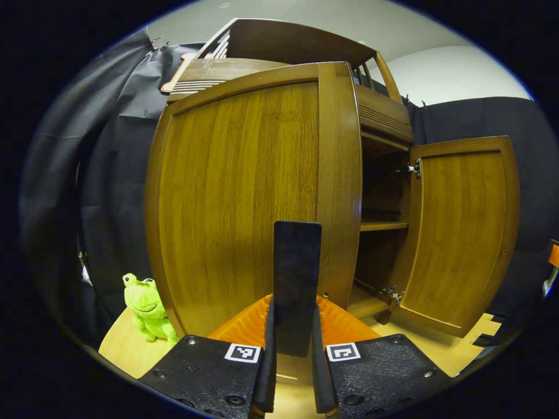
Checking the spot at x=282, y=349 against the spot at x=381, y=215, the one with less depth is the spot at x=282, y=349.
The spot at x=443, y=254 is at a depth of 11.0 inches.
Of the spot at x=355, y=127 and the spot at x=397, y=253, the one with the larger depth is the spot at x=397, y=253.
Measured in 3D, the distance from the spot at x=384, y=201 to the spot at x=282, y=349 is 20.4 inches.
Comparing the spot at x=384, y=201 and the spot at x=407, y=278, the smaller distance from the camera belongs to the spot at x=407, y=278.
